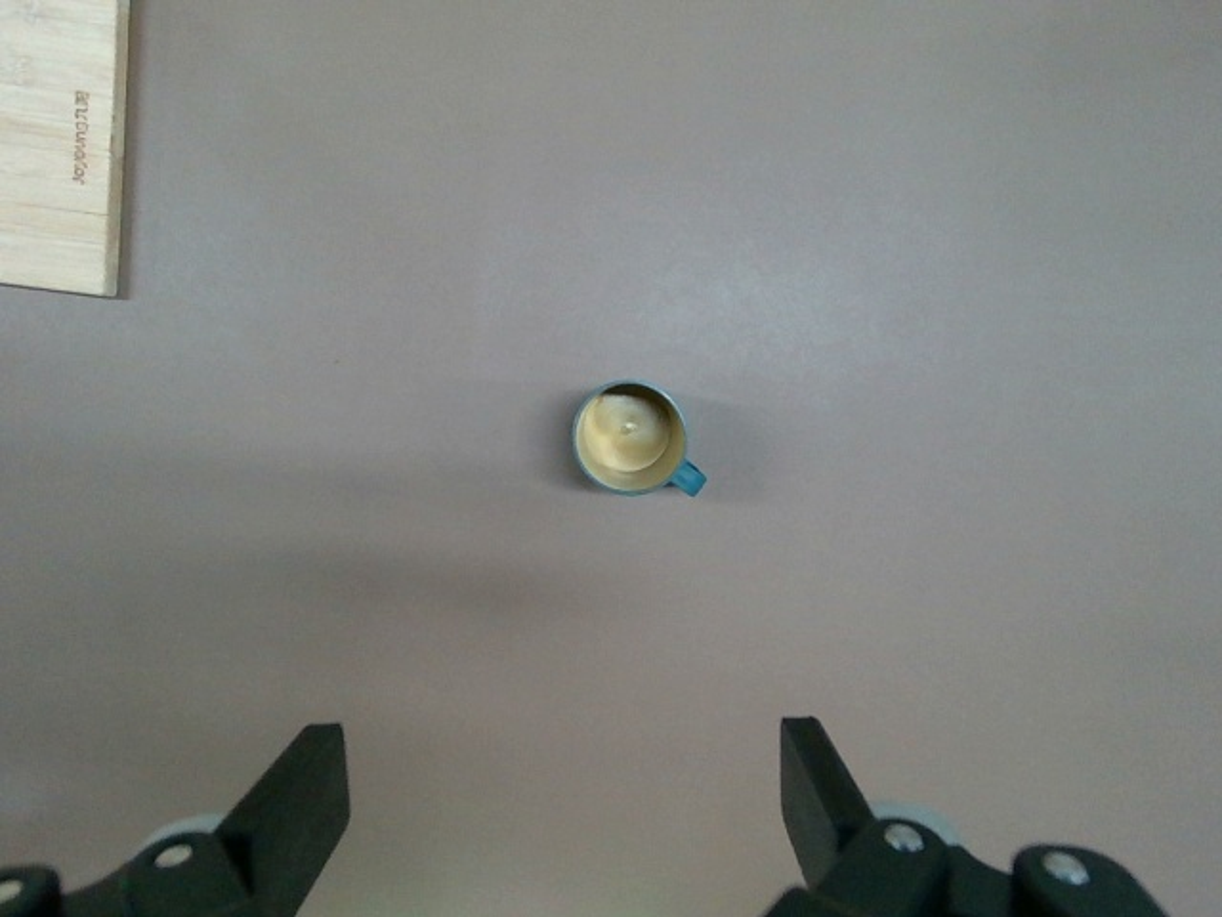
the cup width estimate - 9.2 centimetres
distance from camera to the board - 55.8 centimetres
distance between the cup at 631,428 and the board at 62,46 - 52.4 centimetres
